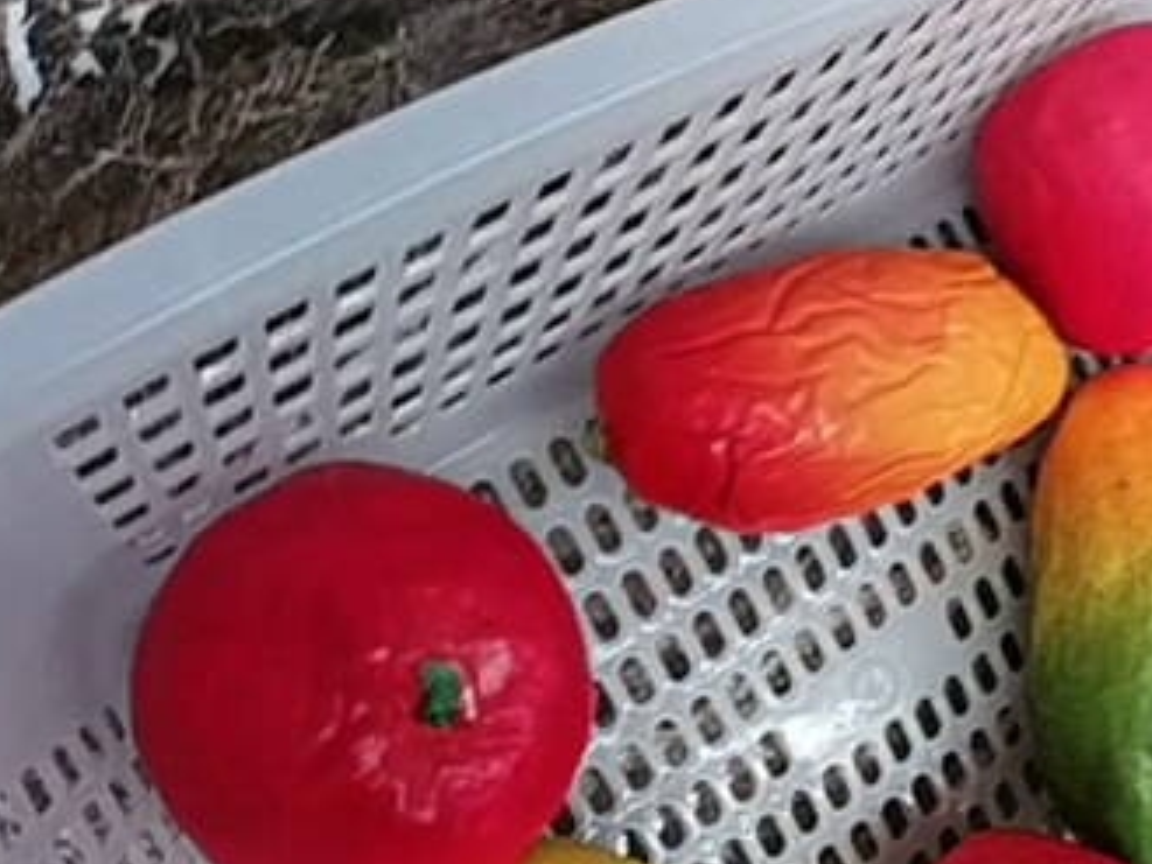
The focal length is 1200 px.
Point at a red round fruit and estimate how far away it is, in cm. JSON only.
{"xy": [362, 694], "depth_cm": 16.0}
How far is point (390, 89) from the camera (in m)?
0.258
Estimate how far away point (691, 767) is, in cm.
24.1
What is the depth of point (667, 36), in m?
0.157
